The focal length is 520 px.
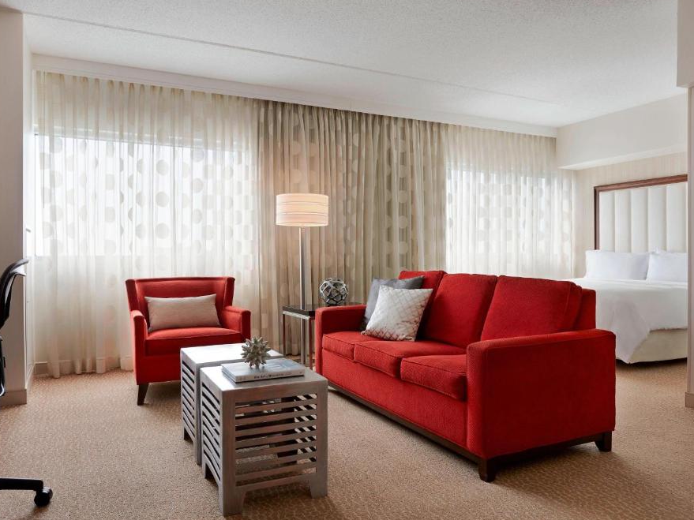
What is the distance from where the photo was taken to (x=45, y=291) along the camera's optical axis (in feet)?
14.2

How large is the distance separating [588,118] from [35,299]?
642cm

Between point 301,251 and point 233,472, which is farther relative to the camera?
point 301,251

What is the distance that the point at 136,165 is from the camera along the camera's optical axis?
4.65 metres

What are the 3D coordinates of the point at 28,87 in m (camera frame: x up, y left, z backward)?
(1.32, 2.45, -3.94)

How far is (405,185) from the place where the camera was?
5.98 m

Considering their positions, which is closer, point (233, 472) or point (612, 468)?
point (233, 472)

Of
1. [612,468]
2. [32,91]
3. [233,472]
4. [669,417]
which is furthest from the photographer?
[32,91]

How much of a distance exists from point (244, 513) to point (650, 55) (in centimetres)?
470

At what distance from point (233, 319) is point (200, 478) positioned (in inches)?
72.0

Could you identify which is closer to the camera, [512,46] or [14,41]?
[14,41]

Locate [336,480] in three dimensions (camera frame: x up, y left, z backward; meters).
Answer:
(-1.02, 0.05, -2.40)

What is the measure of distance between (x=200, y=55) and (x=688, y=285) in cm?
403

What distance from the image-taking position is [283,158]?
5265 millimetres

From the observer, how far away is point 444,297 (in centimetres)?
366

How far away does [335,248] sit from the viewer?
551 centimetres

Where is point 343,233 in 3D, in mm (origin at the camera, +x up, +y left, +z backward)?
(277, 44, -5558)

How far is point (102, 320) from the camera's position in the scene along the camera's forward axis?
14.8 feet

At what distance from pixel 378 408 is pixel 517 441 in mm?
976

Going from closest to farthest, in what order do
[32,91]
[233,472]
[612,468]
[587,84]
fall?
[233,472] < [612,468] < [32,91] < [587,84]

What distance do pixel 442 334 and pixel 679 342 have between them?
2.75 metres

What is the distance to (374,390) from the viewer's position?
326 centimetres

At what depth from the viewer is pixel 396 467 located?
2568 mm
